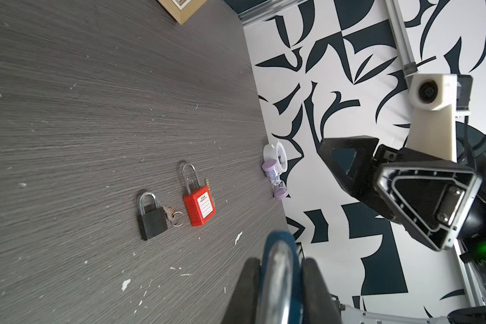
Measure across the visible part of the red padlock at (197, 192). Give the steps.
Actual size ≈ 3.9 cm
Opposite edges: (183, 197), (209, 189)
Size in the image = √((209 − 183)² + (197 − 189)²) = 27 px
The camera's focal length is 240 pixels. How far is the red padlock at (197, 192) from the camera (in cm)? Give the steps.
Distance from the camera = focal length × actual size / size in the image = 240 × 3.9 / 27 = 34.7 cm
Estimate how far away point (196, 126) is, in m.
0.428
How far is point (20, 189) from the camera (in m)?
0.195
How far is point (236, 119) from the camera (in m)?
0.578
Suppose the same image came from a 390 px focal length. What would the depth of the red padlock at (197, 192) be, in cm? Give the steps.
Distance from the camera = focal length × actual size / size in the image = 390 × 3.9 / 27 = 56.3 cm
